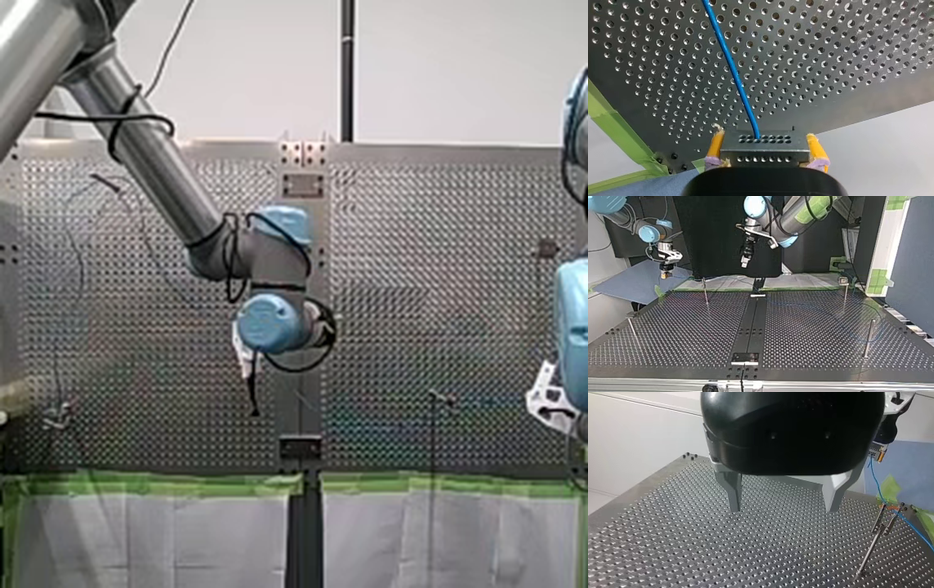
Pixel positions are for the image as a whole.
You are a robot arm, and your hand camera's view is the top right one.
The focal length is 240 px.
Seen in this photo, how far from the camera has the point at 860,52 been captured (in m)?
0.313

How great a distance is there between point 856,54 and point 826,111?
94 mm

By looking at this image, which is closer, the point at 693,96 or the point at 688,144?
the point at 693,96

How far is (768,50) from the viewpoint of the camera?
0.308 m

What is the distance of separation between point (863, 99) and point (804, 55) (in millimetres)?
114

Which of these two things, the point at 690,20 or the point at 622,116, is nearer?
the point at 690,20

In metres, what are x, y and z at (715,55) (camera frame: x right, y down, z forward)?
(-0.058, -0.062, 0.310)

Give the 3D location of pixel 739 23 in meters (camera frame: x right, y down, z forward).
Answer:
(-0.026, -0.095, 0.287)

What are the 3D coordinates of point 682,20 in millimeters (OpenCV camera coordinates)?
(-91, -96, 283)

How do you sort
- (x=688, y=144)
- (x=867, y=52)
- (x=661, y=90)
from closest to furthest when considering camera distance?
(x=867, y=52)
(x=661, y=90)
(x=688, y=144)

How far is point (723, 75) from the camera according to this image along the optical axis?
32.8 cm

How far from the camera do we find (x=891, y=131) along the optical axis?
1.301 ft

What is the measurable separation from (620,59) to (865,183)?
18.37 inches

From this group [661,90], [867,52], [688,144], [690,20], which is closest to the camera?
[690,20]

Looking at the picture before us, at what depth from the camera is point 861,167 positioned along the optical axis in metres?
0.449

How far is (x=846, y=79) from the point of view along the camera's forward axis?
33.6 centimetres

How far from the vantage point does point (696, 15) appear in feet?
0.919

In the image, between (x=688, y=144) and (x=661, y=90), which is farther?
(x=688, y=144)

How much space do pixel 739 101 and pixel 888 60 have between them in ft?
0.675

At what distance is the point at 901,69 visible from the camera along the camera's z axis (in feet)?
1.082

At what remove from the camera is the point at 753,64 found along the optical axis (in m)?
0.318

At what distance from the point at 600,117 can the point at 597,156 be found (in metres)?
0.096

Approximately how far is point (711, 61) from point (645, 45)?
81 mm
